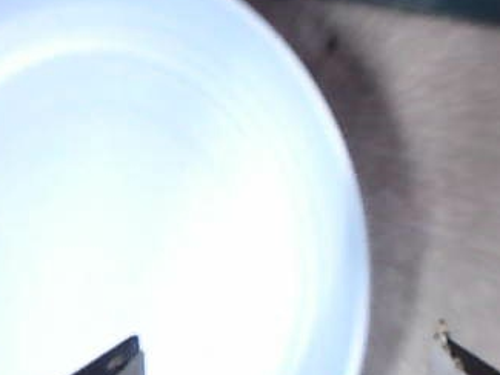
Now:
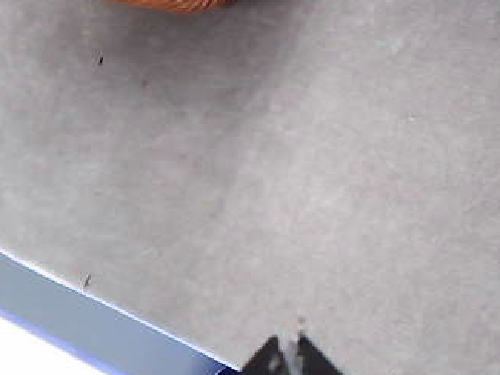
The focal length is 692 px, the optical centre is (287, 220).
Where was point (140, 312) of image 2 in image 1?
out of view
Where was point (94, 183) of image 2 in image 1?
out of view
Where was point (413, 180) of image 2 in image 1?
hidden
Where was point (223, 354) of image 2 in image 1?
out of view
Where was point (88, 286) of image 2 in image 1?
out of view
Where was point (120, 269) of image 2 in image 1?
out of view
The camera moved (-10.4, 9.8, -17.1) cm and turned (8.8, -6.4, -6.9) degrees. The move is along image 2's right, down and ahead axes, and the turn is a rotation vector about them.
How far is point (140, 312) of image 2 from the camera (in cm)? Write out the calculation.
Match in image 1: out of view, so can't triangulate
Estimated depth: about 44.7 cm
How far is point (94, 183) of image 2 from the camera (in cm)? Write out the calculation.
Match in image 1: out of view, so can't triangulate
Estimated depth: about 48.1 cm
